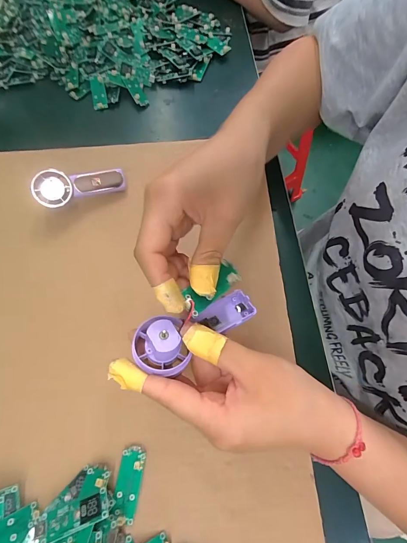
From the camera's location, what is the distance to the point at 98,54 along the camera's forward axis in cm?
40.5

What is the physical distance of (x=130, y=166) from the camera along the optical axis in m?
0.351

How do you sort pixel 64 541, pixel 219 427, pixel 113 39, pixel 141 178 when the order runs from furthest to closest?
pixel 113 39 → pixel 141 178 → pixel 64 541 → pixel 219 427

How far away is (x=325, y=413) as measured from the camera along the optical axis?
0.576ft

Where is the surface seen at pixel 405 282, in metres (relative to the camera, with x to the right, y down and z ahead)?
(0.145, 0.008, 0.214)

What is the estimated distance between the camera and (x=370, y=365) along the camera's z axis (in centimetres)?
26.2

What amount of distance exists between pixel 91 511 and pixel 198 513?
7.9 cm

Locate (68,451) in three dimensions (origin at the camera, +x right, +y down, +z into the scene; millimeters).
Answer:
(-114, 152, 244)

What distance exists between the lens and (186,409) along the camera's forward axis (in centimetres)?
17.0

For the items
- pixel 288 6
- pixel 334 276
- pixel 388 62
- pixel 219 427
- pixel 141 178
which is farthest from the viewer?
pixel 288 6

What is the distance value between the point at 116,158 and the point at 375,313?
322mm

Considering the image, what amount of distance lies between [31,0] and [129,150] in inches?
12.31

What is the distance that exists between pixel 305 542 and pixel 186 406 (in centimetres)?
15.3

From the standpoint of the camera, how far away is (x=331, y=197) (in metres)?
1.195

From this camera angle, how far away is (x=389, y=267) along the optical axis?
9.01 inches

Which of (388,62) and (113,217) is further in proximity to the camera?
(113,217)

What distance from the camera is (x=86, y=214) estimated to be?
0.329m

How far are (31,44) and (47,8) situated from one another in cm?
5.3

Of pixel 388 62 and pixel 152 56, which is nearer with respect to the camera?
pixel 388 62

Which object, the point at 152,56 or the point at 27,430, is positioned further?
the point at 152,56

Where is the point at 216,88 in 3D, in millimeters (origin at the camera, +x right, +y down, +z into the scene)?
(18, -256, 413)

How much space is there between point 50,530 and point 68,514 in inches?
0.52

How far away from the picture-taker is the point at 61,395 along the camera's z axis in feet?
0.876
